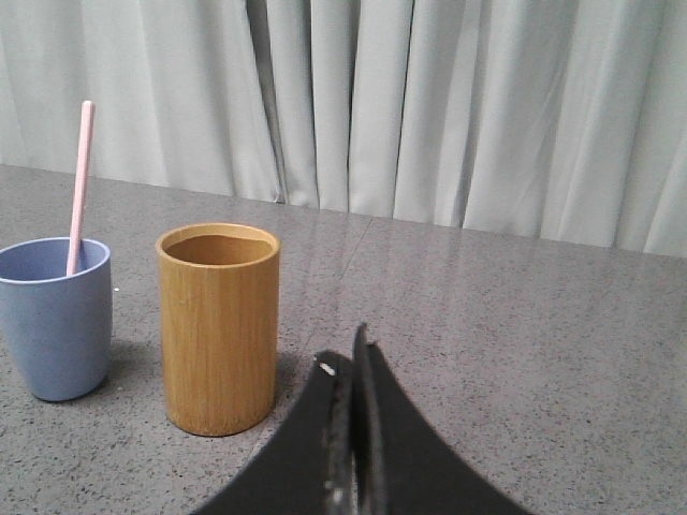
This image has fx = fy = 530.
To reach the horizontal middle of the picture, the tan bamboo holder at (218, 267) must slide right.
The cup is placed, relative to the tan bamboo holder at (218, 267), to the left in this shot.
